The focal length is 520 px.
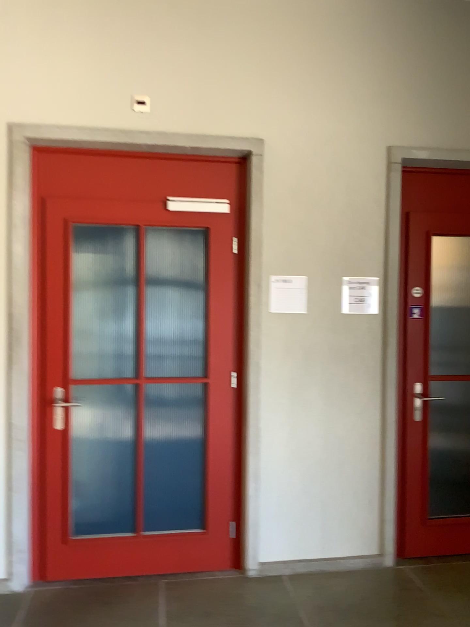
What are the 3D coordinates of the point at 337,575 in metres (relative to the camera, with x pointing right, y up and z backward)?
(0.59, -1.54, -3.00)

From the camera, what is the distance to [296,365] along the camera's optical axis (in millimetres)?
3021

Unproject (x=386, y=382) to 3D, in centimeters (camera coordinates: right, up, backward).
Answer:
(90, -44, -309)

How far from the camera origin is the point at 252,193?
2.98 metres

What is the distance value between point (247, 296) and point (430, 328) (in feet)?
3.76

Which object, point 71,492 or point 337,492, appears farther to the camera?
point 71,492

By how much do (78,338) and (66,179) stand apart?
127cm

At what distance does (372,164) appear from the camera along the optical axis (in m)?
3.07

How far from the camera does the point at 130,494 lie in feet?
12.4

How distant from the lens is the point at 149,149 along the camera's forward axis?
2.90 meters

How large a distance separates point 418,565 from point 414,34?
3.15 meters

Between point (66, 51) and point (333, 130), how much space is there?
153 centimetres

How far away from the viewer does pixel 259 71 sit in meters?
2.96

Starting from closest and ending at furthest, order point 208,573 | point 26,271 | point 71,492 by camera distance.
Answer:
point 26,271
point 208,573
point 71,492

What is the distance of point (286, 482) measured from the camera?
9.92ft

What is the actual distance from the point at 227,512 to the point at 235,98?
2368mm

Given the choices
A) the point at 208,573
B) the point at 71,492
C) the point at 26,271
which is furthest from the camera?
the point at 71,492

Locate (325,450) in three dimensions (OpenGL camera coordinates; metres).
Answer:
(0.53, -0.84, -3.06)

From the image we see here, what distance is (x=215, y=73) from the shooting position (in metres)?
2.93

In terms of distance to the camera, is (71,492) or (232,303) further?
(71,492)

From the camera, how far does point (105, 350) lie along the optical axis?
3.71 meters

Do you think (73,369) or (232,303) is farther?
(73,369)

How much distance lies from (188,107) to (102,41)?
566 mm
